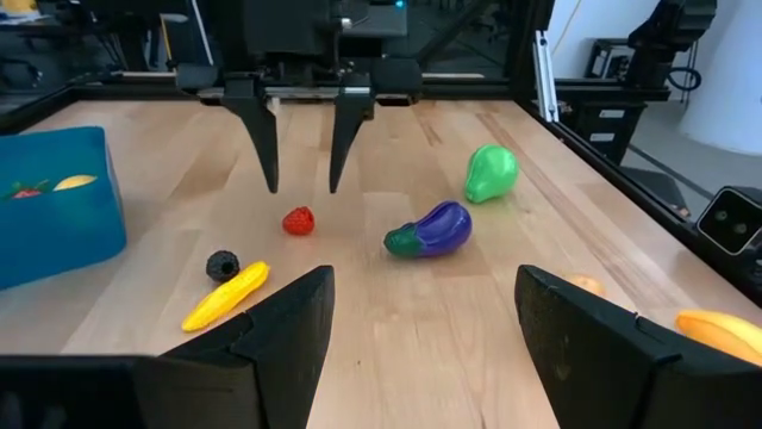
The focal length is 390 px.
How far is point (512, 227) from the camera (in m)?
0.346
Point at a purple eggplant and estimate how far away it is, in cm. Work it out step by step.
Pixel: (430, 237)
Endpoints: (395, 255), (468, 215)
Apparent span = √((468 − 395)² + (255 − 215)²) = 83 px
Physical span ≈ 6.5 cm
Distance = focal length × physical span ÷ apparent span = 390 × 6.5 ÷ 83 = 30.5 cm
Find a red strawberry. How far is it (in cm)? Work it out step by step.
Pixel: (300, 219)
Endpoints: (283, 220), (313, 220)
Apparent span = 313 − 283 = 30 px
Physical span ≈ 2.5 cm
Distance = focal length × physical span ÷ apparent span = 390 × 2.5 ÷ 30 = 32.5 cm
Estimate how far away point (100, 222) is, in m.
0.282
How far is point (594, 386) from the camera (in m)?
0.072
